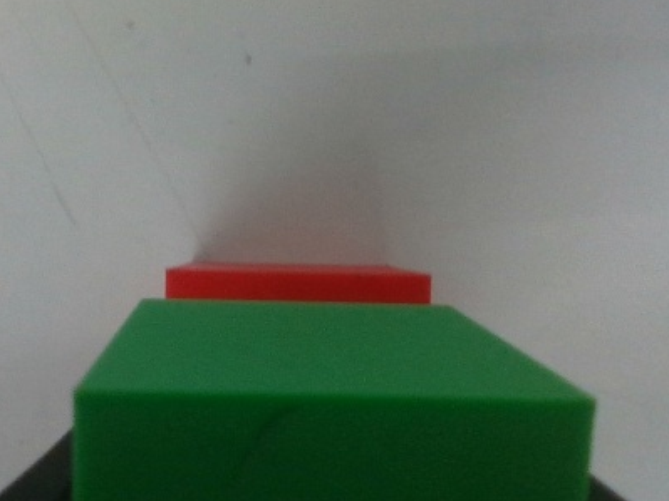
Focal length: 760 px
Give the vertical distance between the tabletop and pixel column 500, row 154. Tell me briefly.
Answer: Pixel column 500, row 154 is 0.0 inches above the tabletop.
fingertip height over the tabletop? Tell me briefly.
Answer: To bring its tips level with the tabletop, the hand must descend 2.6 inches.
